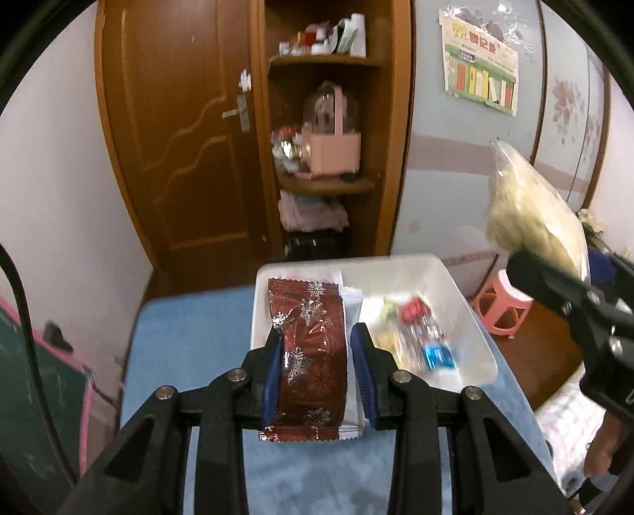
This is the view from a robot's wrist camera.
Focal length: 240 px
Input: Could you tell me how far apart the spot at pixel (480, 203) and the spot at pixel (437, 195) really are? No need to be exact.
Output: 27 cm
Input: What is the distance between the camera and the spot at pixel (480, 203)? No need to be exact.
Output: 82 cm
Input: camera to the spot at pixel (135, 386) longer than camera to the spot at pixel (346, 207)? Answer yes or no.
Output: no
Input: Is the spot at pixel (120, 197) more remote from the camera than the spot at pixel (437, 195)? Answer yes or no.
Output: yes
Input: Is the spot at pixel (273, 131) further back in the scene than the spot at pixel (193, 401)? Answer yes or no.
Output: yes
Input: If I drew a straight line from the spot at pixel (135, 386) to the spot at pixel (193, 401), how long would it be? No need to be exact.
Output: 38 cm
